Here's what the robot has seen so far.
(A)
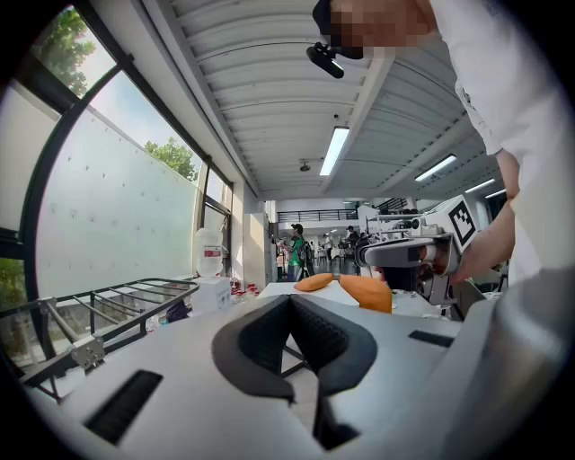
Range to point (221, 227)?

7.8 feet

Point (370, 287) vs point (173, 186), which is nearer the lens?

point (370, 287)

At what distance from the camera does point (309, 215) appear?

15.1 feet

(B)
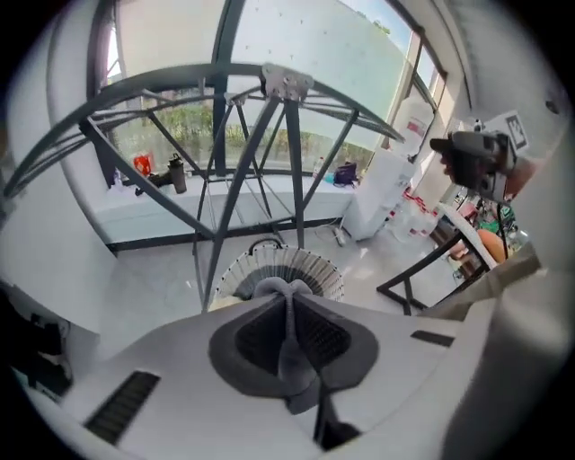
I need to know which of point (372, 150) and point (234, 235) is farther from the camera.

point (372, 150)

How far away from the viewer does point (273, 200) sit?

3.1 feet

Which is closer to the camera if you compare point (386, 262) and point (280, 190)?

point (280, 190)

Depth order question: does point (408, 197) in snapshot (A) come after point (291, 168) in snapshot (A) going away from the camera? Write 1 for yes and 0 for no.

1

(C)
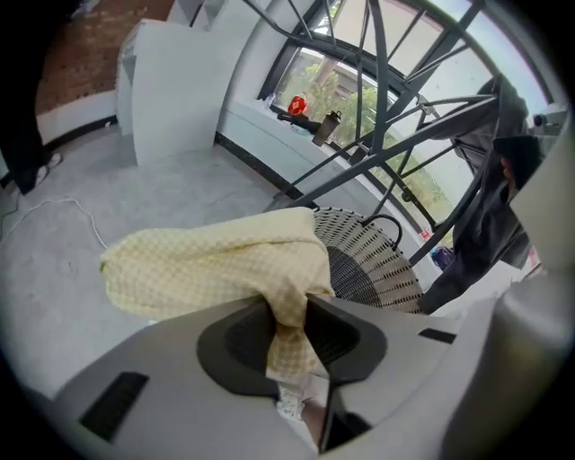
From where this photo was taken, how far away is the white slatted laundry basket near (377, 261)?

1.2 feet

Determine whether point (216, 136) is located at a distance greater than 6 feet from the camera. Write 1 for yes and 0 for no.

0

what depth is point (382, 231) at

1.1 feet

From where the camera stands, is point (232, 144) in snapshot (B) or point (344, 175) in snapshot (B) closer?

point (232, 144) in snapshot (B)

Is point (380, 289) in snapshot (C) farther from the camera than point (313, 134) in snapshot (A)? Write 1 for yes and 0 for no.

0

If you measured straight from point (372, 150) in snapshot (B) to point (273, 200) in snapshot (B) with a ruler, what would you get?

4.5 feet

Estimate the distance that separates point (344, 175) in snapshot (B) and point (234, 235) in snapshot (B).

3.8 feet

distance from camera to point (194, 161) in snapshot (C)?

2.4 feet

